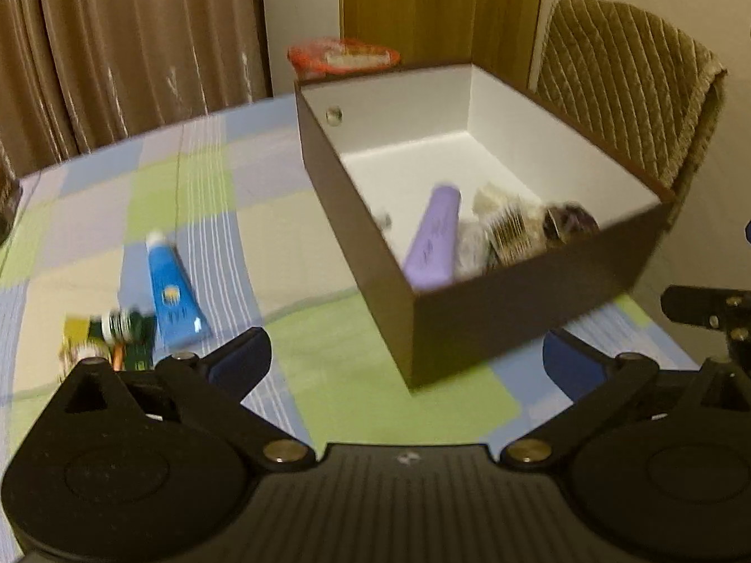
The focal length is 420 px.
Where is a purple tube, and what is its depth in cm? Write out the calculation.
Pixel: (433, 248)
Opposite edges: (415, 235), (456, 239)
Apparent size = sqrt((456 - 415)^2 + (239 - 235)^2) = 41 px
Actual size: about 3.4 cm
Depth = focal length * actual size / apparent size = 420 * 3.4 / 41 = 34.8 cm
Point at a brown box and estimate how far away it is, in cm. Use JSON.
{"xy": [415, 129], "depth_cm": 54.4}
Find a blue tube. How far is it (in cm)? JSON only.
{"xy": [182, 323], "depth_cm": 31.4}
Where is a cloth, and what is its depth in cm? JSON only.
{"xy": [619, 68], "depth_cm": 67.5}
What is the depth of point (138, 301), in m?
0.337
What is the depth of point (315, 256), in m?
0.395
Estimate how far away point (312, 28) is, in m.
0.823
